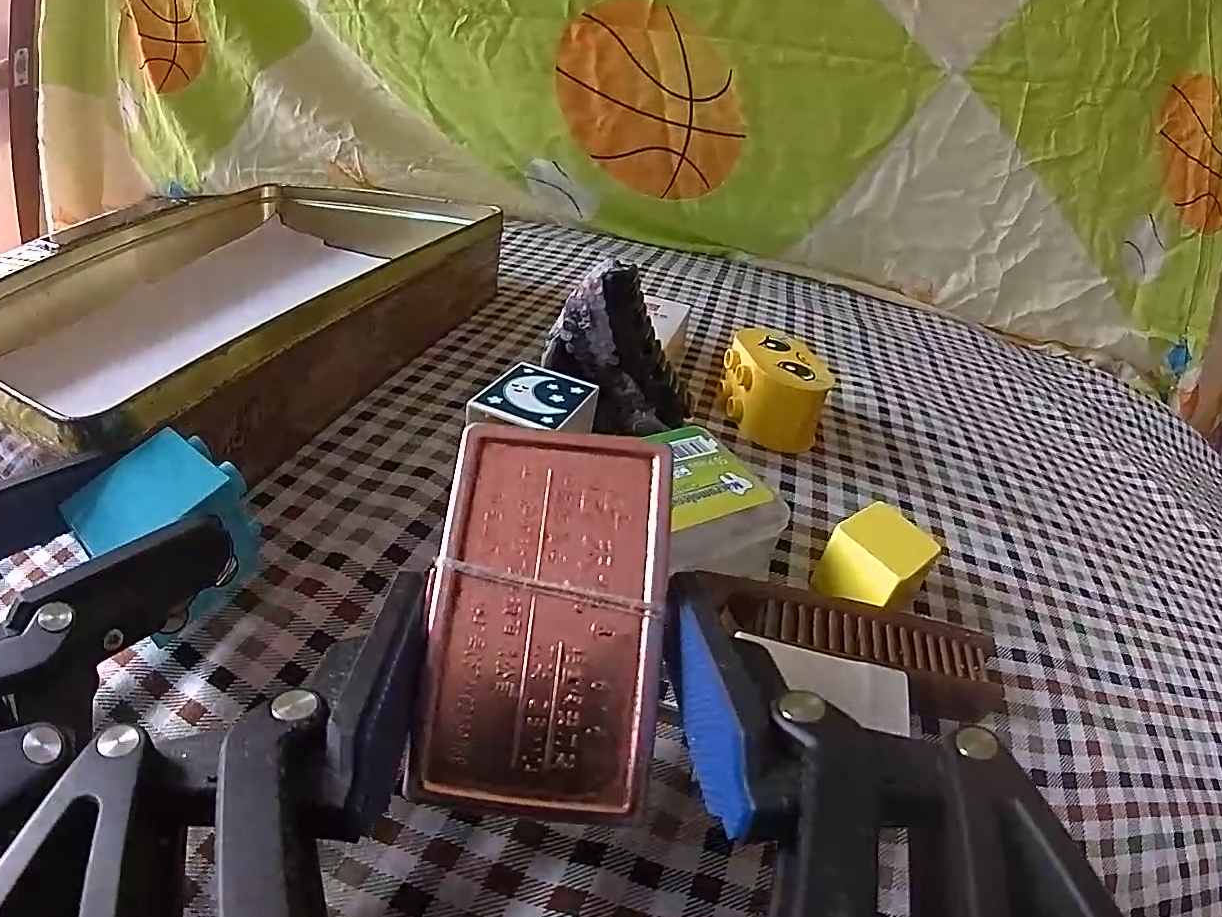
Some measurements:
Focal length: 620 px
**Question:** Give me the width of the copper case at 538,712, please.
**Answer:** 0.041 meters.

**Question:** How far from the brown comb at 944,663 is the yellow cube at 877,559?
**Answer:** 0.037 meters.

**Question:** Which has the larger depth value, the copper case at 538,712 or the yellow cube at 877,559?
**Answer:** The yellow cube.

